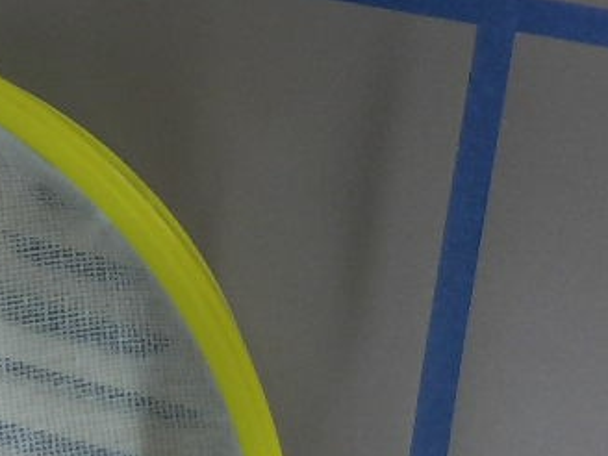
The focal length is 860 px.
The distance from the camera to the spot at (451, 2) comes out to 8.9 inches.
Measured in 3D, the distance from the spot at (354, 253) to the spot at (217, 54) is 2.5 inches.
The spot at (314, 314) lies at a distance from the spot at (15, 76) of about 3.9 inches.
